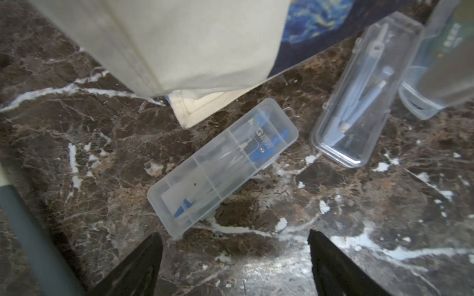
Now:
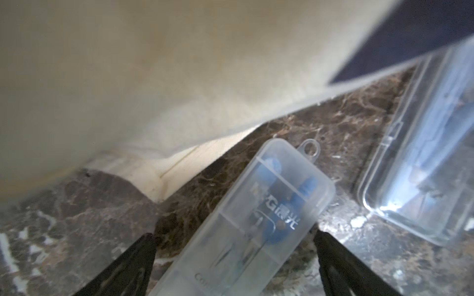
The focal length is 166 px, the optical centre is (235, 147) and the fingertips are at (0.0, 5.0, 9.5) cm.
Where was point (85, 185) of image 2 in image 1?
[134, 119]
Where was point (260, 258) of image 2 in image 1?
[245, 163]
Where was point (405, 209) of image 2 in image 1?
[337, 146]
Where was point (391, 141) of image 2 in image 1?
[331, 106]
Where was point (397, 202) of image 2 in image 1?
[332, 141]
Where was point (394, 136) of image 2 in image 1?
[332, 103]
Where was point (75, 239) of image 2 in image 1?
[121, 153]
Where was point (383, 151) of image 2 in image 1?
[326, 113]
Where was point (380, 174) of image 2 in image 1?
[325, 126]
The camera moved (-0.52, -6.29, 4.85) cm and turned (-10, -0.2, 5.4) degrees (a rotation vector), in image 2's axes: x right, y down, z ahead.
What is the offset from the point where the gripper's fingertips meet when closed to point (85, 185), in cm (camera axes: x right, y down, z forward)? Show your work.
Match in image 1: (134, 119)
Lens distortion: small
Without the rotation = (134, 119) rotated by (10, 0.2, -5.4) degrees = (127, 98)
Shift in y = 98 - 185 = -87 px
Pixels from centre = 98 - 147 = -49 px
Depth = (focal length · move down - pixels from centre · move ahead) / shift = (166 · (-6.29) - (-49) · 4.85) / (-87) = (-1044.14 - (-237.65)) / (-87) = -806.49 / (-87) = 9.3 cm
Right of the camera = (x - centre x) · depth / focal length = (85 - 235) · 9.3 / 166 = -8.4 cm
Down from the camera = (y - centre y) · depth / focal length = (185 - 147) · 9.3 / 166 = 2.1 cm
Offset = (right, down, depth) - fingertips = (-8.4, 2.1, 9.3) - (0.0, 5.0, 9.5) = (-8.4, -2.9, -0.2) cm
Between the fingers? no
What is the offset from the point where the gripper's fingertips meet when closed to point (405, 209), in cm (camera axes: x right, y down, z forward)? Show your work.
Match in image 1: (337, 146)
Lens distortion: small
Without the rotation = (337, 146) rotated by (10, 0.2, -5.4) degrees = (338, 107)
Shift in y = 107 - 209 = -102 px
Pixels from centre = 107 - 147 = -40 px
Depth = (focal length · move down - pixels from centre · move ahead) / shift = (166 · (-6.29) - (-40) · 4.85) / (-102) = (-1044.14 - (-194)) / (-102) = -850.14 / (-102) = 8.3 cm
Right of the camera ≈ 8.6 cm
Down from the camera ≈ 2.9 cm
Offset = (right, down, depth) - fingertips = (8.6, 2.9, 8.3) - (0.0, 5.0, 9.5) = (8.6, -2.1, -1.2) cm
Between the fingers? no
